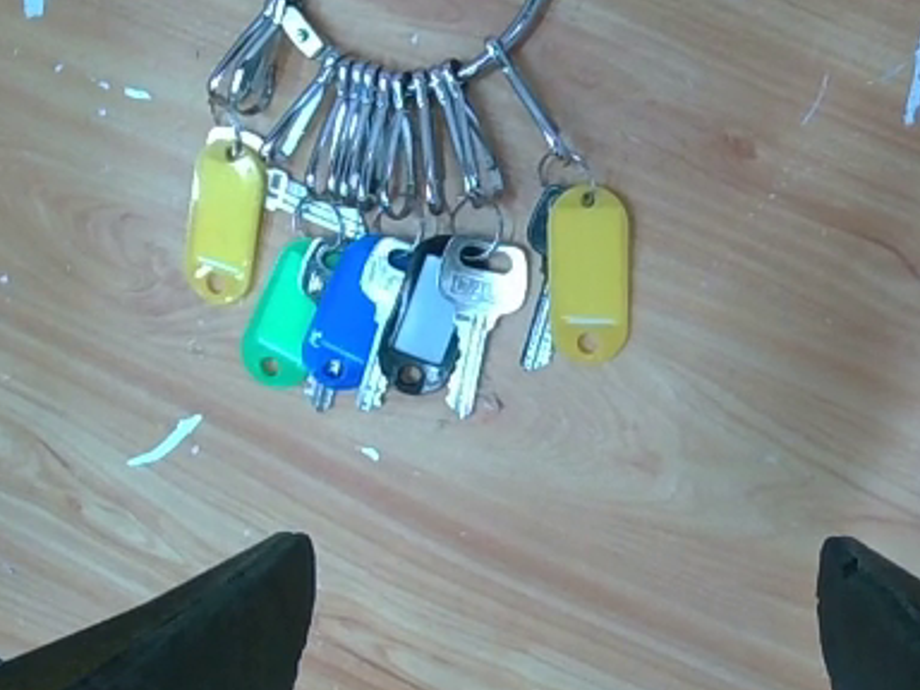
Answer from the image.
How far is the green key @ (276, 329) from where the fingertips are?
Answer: Looks like 16.7 centimetres.
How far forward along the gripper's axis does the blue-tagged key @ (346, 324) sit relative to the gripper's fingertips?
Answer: About 12.0 centimetres along the axis.
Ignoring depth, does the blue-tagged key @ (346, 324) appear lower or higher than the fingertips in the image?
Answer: The blue-tagged key @ (346, 324) is higher in the image.
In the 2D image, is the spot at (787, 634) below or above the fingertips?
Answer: The spot at (787, 634) appears below the fingertips in the 2D image.
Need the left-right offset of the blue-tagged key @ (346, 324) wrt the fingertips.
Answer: Something like 6.8 centimetres left.
